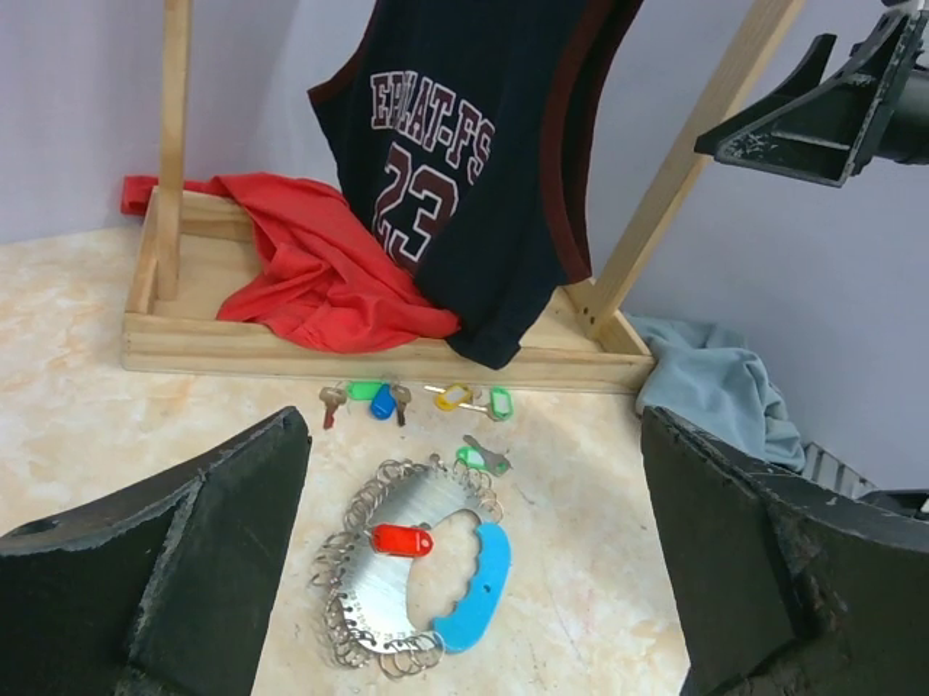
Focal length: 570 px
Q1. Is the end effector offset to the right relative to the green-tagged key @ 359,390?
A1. Yes

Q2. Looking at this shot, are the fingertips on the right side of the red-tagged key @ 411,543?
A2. Yes

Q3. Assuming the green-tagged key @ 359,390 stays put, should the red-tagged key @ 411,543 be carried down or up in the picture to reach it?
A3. Up

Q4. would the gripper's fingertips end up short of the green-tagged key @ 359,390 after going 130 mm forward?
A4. Yes

